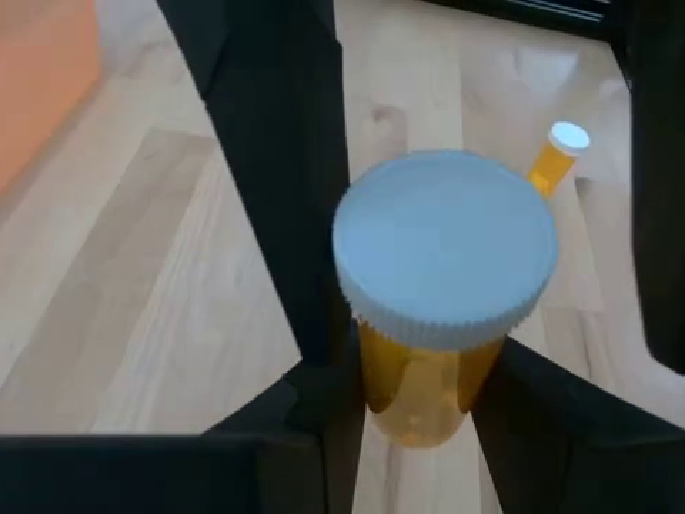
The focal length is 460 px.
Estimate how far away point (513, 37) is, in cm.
50.1
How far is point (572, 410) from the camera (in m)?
0.063
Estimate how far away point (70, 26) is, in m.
0.301
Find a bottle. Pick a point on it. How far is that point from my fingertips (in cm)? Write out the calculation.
Where the fingertips would meet: pixel (417, 342), depth ≈ 11.0 cm
Bottle: pixel (445, 244), depth ≈ 5.2 cm
Ahead = object depth - fingertip depth = 5.2 - 11.0 = -5.8 cm
Right of the fingertips ≈ -0.2 cm
Down from the fingertips ≈ -2.1 cm
Straight-line distance = sqrt(ahead^2 + right^2 + down^2) = sqrt((-5.8)^2 + (-0.2)^2 + (-2.1)^2) = 6.2 cm
